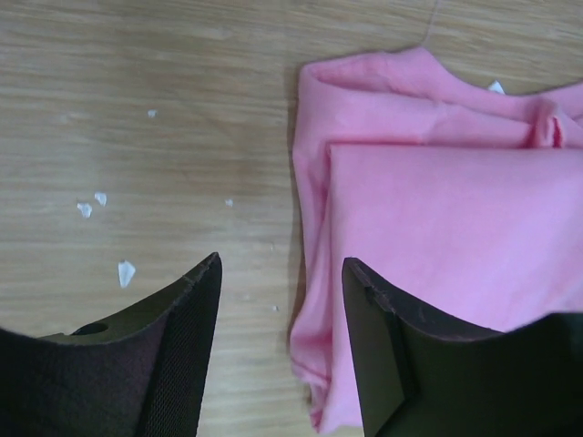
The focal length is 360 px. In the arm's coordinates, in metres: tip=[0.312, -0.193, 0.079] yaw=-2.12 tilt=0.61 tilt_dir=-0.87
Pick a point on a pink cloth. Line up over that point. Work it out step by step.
Pink cloth: pixel (444, 181)
Going straight down, the gripper lands at: (262, 220)
Offset right in the image ≈ 0.094 m
Offset up in the image ≈ 0.025 m
Image right, in the arm's axes = (cos(yaw), sin(yaw)) = (cos(-2.12), sin(-2.12)) = (-0.522, -0.853)
Image up, in the arm's axes = (-sin(yaw), cos(yaw)) = (0.853, -0.522)
Move = offset right × image right + offset up × image up = 0.094 × (-0.522, -0.853) + 0.025 × (0.853, -0.522) = (-0.028, -0.093) m
Target = tip + move = (0.312, -0.193) + (-0.028, -0.093) = (0.284, -0.286) m
Length of the move = √((-0.028)² + (-0.093)²) = 0.097 m
Lined up already (within 0.02 m)? 0.097 ≥ 0.02, so no
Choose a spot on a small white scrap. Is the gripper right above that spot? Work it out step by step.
Small white scrap: pixel (126, 269)
Going straight down, the gripper lands at: (262, 220)
Offset right in the image ≈ -0.077 m
Offset up in the image ≈ -0.024 m
Image right, in the arm's axes = (cos(yaw), sin(yaw)) = (cos(-2.12), sin(-2.12)) = (-0.522, -0.853)
Image up, in the arm's axes = (-sin(yaw), cos(yaw)) = (0.853, -0.522)
Move = offset right × image right + offset up × image up = -0.077 × (-0.522, -0.853) + (-0.024) × (0.853, -0.522) = (0.020, 0.078) m
Target = tip + move = (0.312, -0.193) + (0.020, 0.078) = (0.332, -0.115) m
Length of the move = √(0.020² + 0.078²) = 0.081 m
Lined up (within 0.02 m)? 0.081 ≥ 0.02, so no
